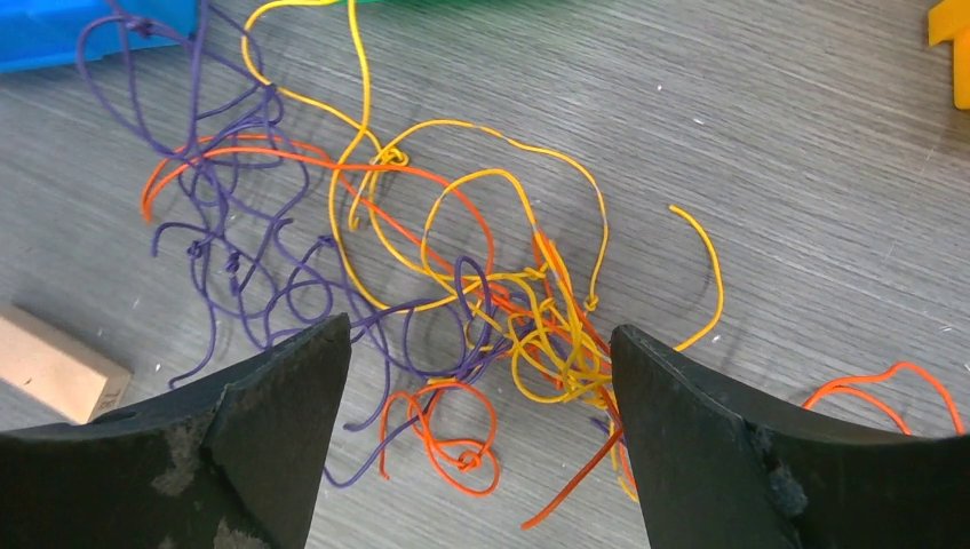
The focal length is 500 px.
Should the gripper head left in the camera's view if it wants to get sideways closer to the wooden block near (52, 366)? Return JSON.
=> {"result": "yes"}
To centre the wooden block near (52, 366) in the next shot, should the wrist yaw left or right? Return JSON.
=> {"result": "left"}
